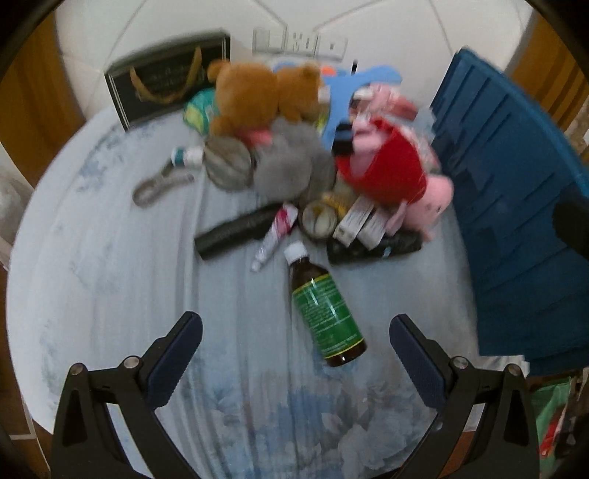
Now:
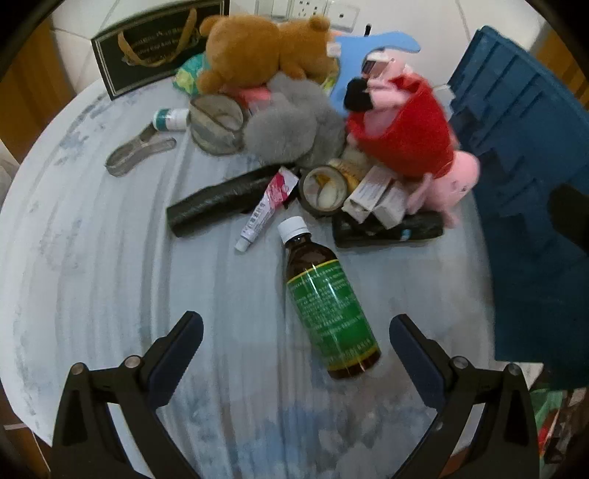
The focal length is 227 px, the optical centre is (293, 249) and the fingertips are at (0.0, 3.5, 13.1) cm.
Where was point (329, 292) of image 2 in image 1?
[324, 299]
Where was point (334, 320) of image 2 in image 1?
[328, 319]
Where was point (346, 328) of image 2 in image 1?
[338, 325]
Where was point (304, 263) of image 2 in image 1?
[305, 277]
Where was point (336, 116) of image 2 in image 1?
[327, 155]
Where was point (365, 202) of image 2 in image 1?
[351, 228]
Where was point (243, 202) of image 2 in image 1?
[256, 232]
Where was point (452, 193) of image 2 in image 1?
[427, 214]
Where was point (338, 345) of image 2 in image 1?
[332, 339]
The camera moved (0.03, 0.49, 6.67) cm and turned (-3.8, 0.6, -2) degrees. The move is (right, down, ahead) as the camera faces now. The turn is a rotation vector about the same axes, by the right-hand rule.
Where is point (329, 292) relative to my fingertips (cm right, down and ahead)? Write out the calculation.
Match in image 1: (324, 299)
Lens distortion: small
Without the rotation = (324, 299) rotated by (3.8, -0.6, 2) degrees = (320, 284)
Shift in x = 320 - 329 = -9 px, too small to triangulate
Depth ~ 17.4 cm
Right of the camera = (x - centre x) * depth / focal length = (329 - 293) * 17.4 / 227 = 2.8 cm
Down from the camera = (y - centre y) * depth / focal length = (292 - 249) * 17.4 / 227 = 3.3 cm
Offset = (right, down, depth) - fingertips = (2.8, 3.3, 17.4) - (0.0, 3.5, 13.1) = (2.8, -0.2, 4.3) cm
Between the fingers? no
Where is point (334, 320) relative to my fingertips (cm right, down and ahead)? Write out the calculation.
Match in image 1: (328, 319)
Lens distortion: small
Without the rotation = (328, 319) rotated by (3.8, -0.6, 2) degrees = (323, 304)
Shift in y = 304 - 320 = -16 px
Pixels from centre = 304 - 249 = 55 px
Depth = (focal length * move down - pixels from centre * move ahead) / shift = (227 * 0.49 - 55 * 6.67) / (-16) = (111.23 - 366.85) / (-16) = -255.62 / (-16) = 16.0 cm
Right of the camera ~ 3.0 cm
Down from the camera ~ 5.3 cm
Offset = (right, down, depth) - fingertips = (3.0, 5.3, 16.0) - (0.0, 3.5, 13.1) = (3.0, 1.8, 2.9) cm
Between the fingers? no
